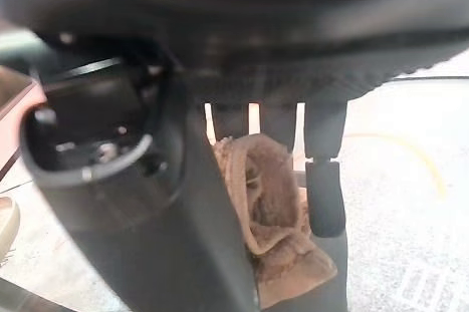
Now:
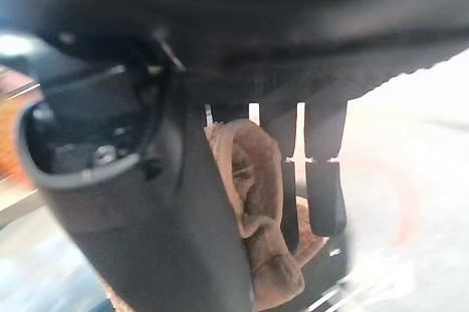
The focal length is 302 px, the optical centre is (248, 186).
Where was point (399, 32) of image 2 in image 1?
on the gripper
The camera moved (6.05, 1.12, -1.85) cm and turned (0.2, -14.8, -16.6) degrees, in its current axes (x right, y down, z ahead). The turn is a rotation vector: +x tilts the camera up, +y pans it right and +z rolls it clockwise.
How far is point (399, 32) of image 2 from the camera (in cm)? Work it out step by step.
Same point in image 1: it moves with the camera, so can't triangulate
Depth ≈ 5.2 cm
